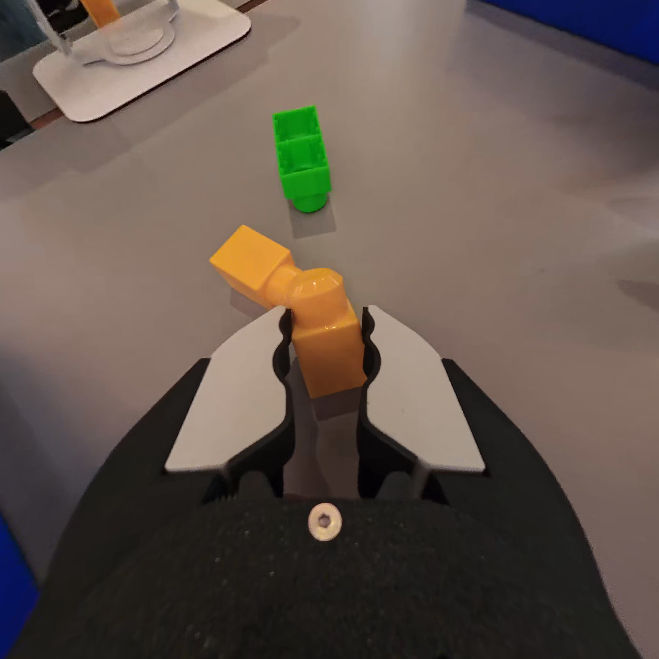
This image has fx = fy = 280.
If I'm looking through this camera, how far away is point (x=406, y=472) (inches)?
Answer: Looks like 2.6 inches.
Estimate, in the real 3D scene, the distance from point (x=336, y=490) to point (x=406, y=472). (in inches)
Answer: roughly 3.6 inches
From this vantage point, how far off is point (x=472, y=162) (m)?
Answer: It's about 0.212 meters away.
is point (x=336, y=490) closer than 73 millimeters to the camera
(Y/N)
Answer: N
